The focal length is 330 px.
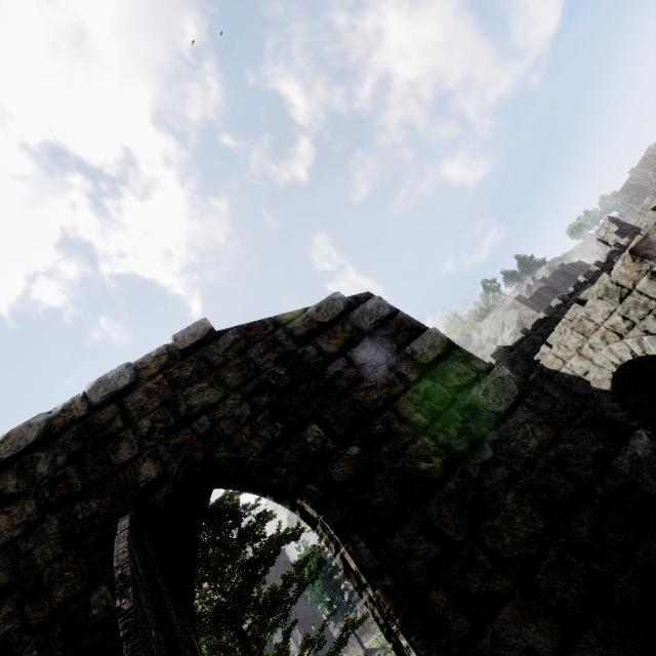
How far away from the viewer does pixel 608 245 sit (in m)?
15.6

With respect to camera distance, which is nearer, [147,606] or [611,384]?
[147,606]

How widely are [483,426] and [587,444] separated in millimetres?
1031

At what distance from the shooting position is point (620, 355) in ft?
25.4

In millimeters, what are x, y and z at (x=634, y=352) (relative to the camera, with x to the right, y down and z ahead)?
(6968, 547, 7445)

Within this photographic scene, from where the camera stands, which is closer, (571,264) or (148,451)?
(148,451)

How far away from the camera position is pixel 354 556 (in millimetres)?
3123

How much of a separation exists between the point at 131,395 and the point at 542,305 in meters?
43.9

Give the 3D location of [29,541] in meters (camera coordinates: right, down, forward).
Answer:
(-3.14, 2.24, 3.45)

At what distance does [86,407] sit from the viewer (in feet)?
14.3

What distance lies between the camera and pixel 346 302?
16.2 ft

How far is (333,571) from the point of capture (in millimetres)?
25750

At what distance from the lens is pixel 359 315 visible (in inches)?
187

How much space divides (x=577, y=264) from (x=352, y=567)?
52.1 metres

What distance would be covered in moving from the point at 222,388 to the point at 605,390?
9684mm

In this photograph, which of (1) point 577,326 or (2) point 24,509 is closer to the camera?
(2) point 24,509

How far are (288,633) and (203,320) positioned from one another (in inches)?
397

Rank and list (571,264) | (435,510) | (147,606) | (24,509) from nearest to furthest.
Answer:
(147,606) < (435,510) < (24,509) < (571,264)

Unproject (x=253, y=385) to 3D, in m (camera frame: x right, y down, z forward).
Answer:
(-0.97, 0.76, 4.29)

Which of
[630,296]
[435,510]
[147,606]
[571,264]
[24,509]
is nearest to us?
[147,606]

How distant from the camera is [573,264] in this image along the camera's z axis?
4266cm

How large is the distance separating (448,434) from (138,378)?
13.4 feet

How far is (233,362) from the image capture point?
4543 millimetres
